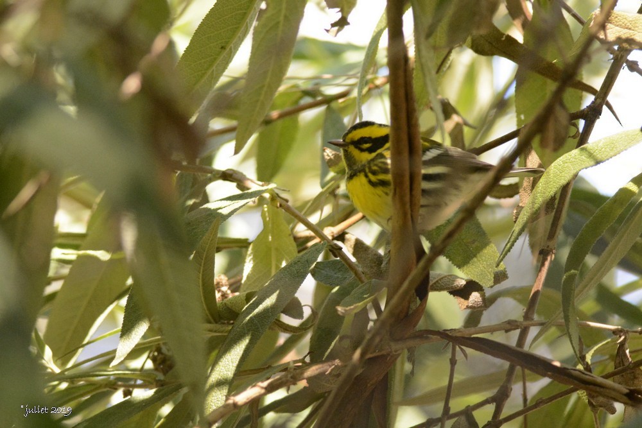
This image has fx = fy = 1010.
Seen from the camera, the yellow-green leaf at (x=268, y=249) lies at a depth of 517 millimeters.
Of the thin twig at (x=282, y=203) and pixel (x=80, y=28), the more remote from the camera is the thin twig at (x=282, y=203).
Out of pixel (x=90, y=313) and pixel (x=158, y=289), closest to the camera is pixel (x=158, y=289).
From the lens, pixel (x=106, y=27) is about 323 millimeters away.
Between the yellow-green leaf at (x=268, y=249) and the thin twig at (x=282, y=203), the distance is 38 millimeters.
